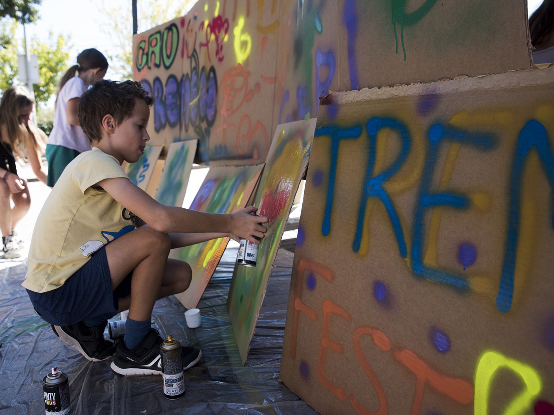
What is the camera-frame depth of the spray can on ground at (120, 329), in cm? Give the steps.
Edge pixels: (107, 331), (155, 323)
Real size across the line of sight ≈ 28.0 cm
Apparent size = sqrt((155 - 107)^2 + (331 - 323)^2) = 49 px
Focal length ≈ 460 px
Depth = focal length * real size / apparent size = 460 * 28.0 / 49 = 262.9 cm
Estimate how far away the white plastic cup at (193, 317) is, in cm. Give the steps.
Edge pixels: (193, 308), (193, 328)
Real size across the line of sight ≈ 12.3 cm
Apparent size = 328 - 308 = 20 px
Depth = focal length * real size / apparent size = 460 * 12.3 / 20 = 282.9 cm
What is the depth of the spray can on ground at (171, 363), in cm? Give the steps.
Edge pixels: (169, 335), (174, 399)
Real size across the line of sight ≈ 27.2 cm
Apparent size = sqrt((174 - 169)^2 + (399 - 335)^2) = 64 px
Depth = focal length * real size / apparent size = 460 * 27.2 / 64 = 195.5 cm
